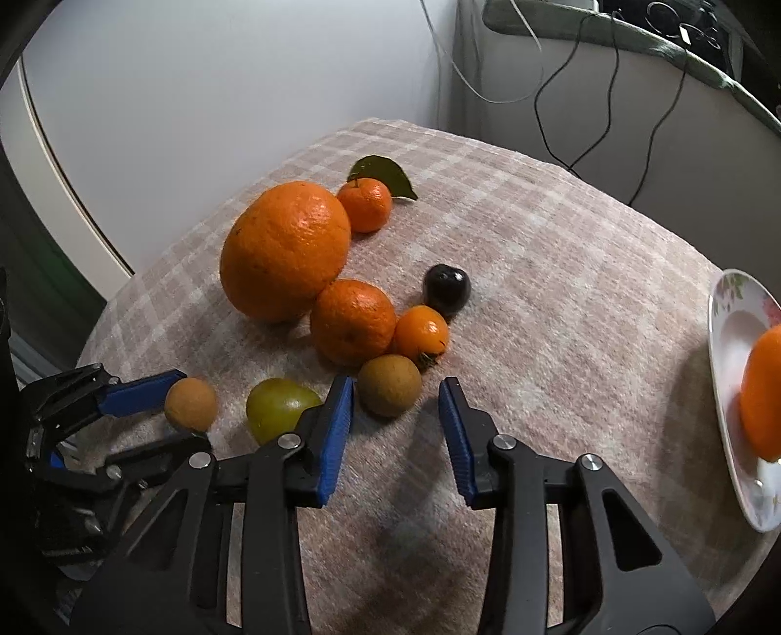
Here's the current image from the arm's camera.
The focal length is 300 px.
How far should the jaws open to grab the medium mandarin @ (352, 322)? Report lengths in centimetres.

3.6 centimetres or so.

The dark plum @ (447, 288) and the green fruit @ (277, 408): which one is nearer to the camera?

The green fruit is the nearer one.

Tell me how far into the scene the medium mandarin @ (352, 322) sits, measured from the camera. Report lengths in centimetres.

Roughly 12.0 centimetres from the viewpoint.

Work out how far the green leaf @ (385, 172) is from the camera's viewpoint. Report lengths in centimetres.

Estimated at 19.2 centimetres.

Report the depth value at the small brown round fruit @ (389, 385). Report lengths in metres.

Approximately 0.113 metres.

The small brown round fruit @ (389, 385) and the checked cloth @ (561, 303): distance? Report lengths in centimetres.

10.3 centimetres or so.

